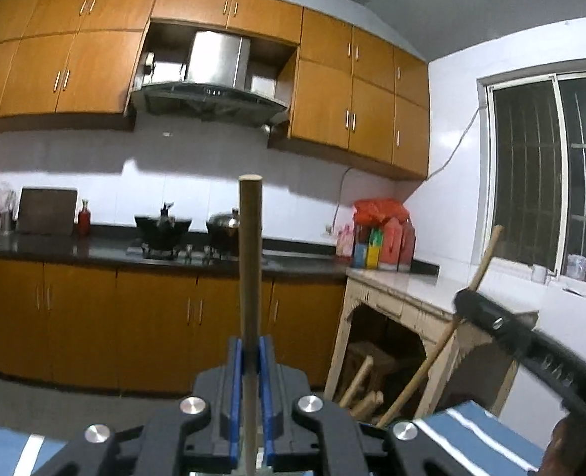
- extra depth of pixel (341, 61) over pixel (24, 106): 0.67 m
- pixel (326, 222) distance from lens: 2.20 m
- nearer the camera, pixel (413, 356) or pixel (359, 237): Pixel (413, 356)
